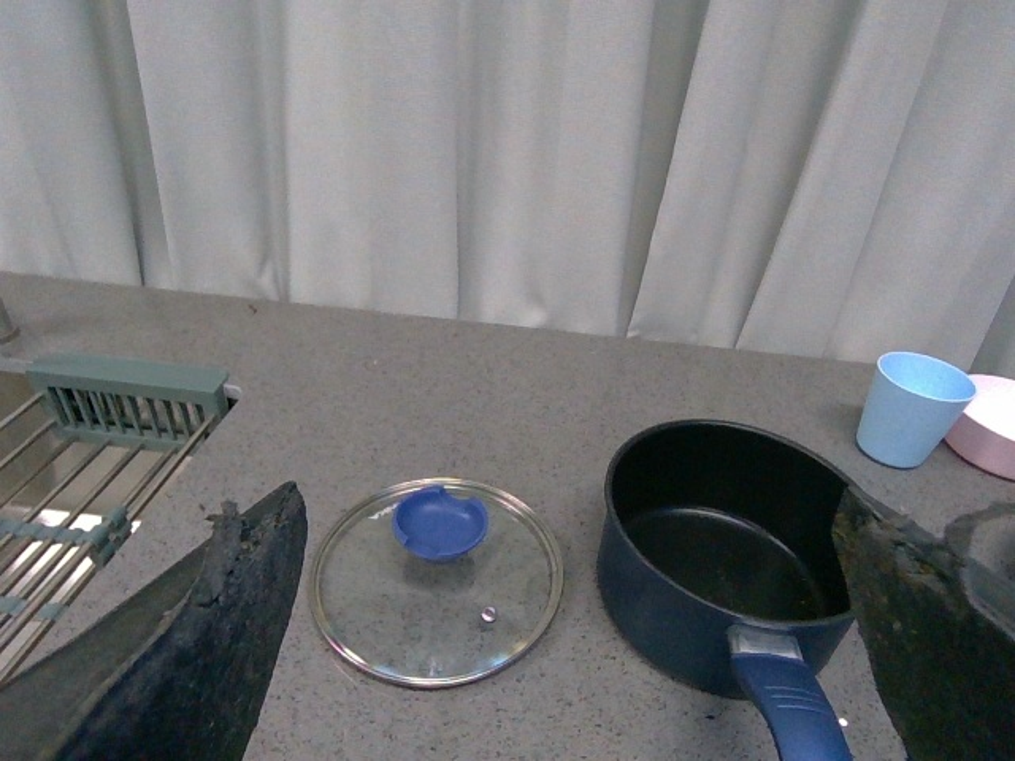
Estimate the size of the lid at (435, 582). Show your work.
Actual size ≈ 16.5 cm
Edge pixels: (313, 582), (562, 582)
Apparent size = 562 - 313 = 249 px
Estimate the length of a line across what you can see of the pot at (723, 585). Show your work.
Actual size ≈ 17.7 cm
Edge pixels: (725, 422), (725, 695)
Apparent size = 695 - 422 = 273 px
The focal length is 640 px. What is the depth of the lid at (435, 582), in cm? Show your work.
Distance from the camera = focal length × actual size / apparent size = 640 × 16.5 / 249 = 42.4 cm
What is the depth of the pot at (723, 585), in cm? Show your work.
Distance from the camera = focal length × actual size / apparent size = 640 × 17.7 / 273 = 41.5 cm
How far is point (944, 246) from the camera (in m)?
0.635
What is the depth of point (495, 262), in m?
0.703
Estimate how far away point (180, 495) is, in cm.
48.1
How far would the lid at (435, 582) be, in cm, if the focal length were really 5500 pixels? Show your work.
Distance from the camera = focal length × actual size / apparent size = 5500 × 16.5 / 249 = 364.5 cm
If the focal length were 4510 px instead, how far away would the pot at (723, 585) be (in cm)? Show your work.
Distance from the camera = focal length × actual size / apparent size = 4510 × 17.7 / 273 = 292.4 cm
